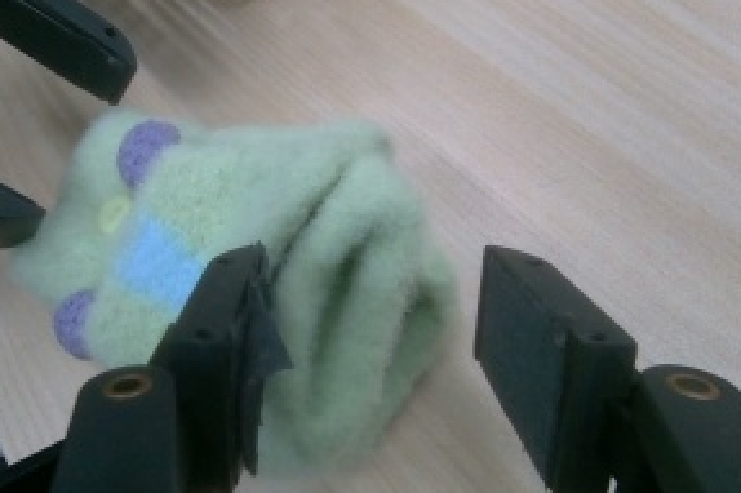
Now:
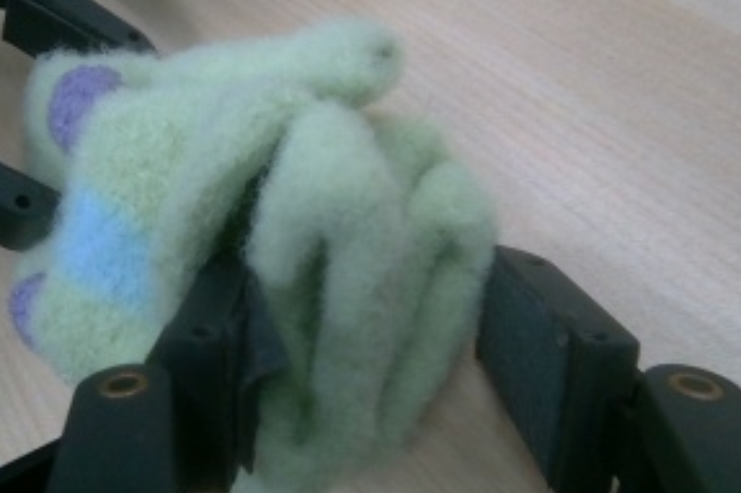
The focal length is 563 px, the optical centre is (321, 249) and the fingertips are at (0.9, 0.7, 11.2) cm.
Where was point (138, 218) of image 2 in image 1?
[189, 242]
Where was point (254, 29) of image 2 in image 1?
[260, 104]
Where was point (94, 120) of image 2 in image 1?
[160, 164]
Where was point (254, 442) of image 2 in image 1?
[256, 444]
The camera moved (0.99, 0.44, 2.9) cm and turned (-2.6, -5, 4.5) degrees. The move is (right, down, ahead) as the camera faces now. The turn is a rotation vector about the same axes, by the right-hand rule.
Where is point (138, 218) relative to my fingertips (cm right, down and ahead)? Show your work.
Match in image 1: (189, 242)
Lens distortion: small
With the camera's turn undone = (189, 242) rotated by (2.6, 5, -4.5) degrees = (239, 225)
Shift in x = 239 - 138 = 101 px
Pixels from centre = 239 - 321 = -82 px
Depth = (focal length * move right - pixels from centre * move ahead) / shift = (563 * 0.99 - (-82) * 2.9) / 101 = (557.37 - (-237.8)) / 101 = 795.17 / 101 = 7.9 cm
Right of the camera = (x - centre x) * depth / focal length = (138 - 321) * 7.9 / 563 = -2.6 cm
Down from the camera = (y - centre y) * depth / focal length = (218 - 249) * 7.9 / 563 = -0.4 cm
Offset = (right, down, depth) - fingertips = (-2.6, -0.4, 7.9) - (0.9, 0.7, 11.2) = (-3.5, -1.1, -3.3) cm
Between the fingers? no
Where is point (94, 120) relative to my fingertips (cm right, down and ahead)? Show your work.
Match in image 1: (160, 164)
Lens distortion: small
With the camera's turn undone = (160, 164) rotated by (2.6, 5, -4.5) degrees = (204, 151)
Shift in x = 204 - 94 = 110 px
Pixels from centre = 204 - 321 = -117 px
Depth = (focal length * move right - pixels from centre * move ahead) / shift = (563 * 0.99 - (-117) * 2.9) / 110 = (557.37 - (-339.3)) / 110 = 896.67 / 110 = 8.2 cm
Right of the camera = (x - centre x) * depth / focal length = (94 - 321) * 8.2 / 563 = -3.3 cm
Down from the camera = (y - centre y) * depth / focal length = (120 - 249) * 8.2 / 563 = -1.9 cm
Offset = (right, down, depth) - fingertips = (-3.3, -1.9, 8.2) - (0.9, 0.7, 11.2) = (-4.2, -2.6, -3.0) cm
Between the fingers? no
